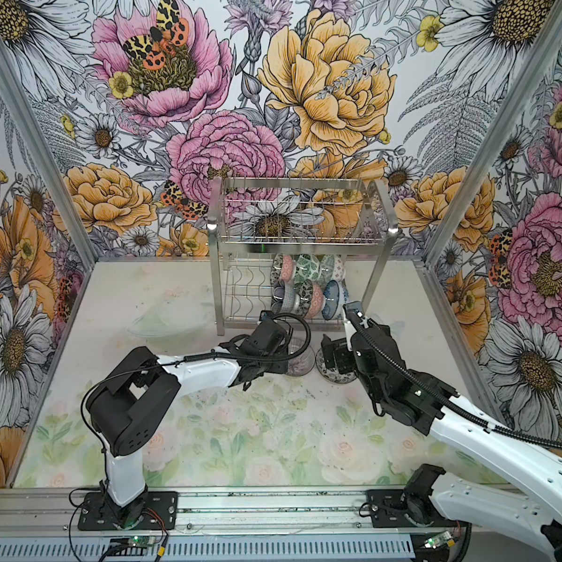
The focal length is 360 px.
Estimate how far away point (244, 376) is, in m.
0.679
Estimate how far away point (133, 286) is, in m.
1.147
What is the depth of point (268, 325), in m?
0.727
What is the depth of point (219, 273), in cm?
84.9
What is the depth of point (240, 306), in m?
1.051
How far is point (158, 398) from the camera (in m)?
0.479
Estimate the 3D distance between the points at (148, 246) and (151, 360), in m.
0.768
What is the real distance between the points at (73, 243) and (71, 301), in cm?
18.7
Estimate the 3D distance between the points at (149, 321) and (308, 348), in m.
0.534
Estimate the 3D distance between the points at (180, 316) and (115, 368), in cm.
56.4
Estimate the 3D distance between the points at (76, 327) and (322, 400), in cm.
73.3
